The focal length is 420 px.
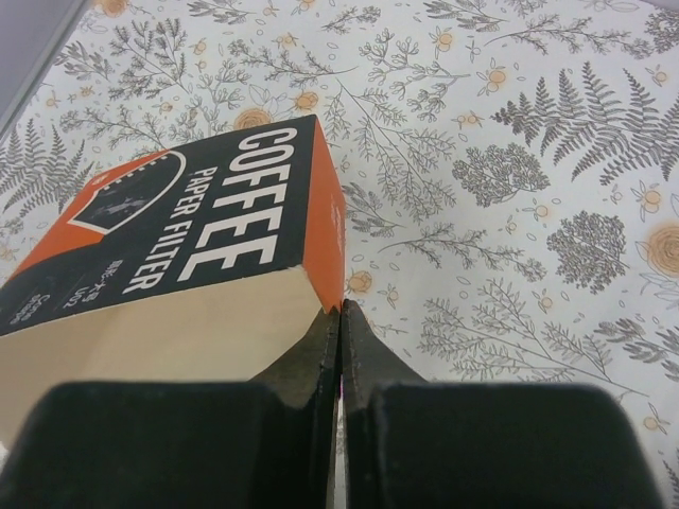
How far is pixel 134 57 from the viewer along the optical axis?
0.420m

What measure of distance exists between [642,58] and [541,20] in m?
0.086

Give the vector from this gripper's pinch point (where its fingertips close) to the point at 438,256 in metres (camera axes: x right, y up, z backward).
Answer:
(0.079, 0.022, -0.188)

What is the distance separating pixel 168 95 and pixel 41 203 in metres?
0.167

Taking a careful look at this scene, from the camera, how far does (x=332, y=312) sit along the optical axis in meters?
0.127

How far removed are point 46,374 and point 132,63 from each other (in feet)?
1.285

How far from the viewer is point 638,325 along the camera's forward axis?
0.304m

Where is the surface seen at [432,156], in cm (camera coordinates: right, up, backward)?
(7.5, 8.7, -35.0)

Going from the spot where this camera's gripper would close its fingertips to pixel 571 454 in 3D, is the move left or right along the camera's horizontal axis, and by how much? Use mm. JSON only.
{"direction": "right", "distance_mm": 18}

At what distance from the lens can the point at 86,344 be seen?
0.123 meters

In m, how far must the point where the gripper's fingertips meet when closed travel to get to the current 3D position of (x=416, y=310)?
0.195

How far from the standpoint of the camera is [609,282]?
0.312 meters

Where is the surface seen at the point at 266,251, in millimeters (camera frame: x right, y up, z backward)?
(-21, 2, -116)

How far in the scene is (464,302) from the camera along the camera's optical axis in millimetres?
328

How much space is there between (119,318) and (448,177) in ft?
0.938

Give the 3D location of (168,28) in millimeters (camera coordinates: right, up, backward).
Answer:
(-178, 235, -418)

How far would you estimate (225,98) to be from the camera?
0.394 m

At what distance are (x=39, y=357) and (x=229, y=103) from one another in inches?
12.58

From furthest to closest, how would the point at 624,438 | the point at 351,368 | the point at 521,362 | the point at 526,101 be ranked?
the point at 526,101
the point at 521,362
the point at 351,368
the point at 624,438

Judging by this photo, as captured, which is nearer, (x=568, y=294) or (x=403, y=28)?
(x=568, y=294)

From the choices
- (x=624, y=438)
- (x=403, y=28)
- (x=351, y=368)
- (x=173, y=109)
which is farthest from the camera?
(x=173, y=109)

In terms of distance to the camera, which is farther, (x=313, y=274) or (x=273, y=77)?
(x=273, y=77)

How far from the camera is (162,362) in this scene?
0.415ft

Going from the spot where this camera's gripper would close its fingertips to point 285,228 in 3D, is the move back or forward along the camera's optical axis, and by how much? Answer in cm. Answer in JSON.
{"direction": "back", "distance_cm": 2.5}

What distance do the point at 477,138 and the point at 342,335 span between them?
0.940 ft

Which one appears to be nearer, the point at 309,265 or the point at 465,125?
the point at 309,265

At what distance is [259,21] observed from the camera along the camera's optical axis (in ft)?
1.312
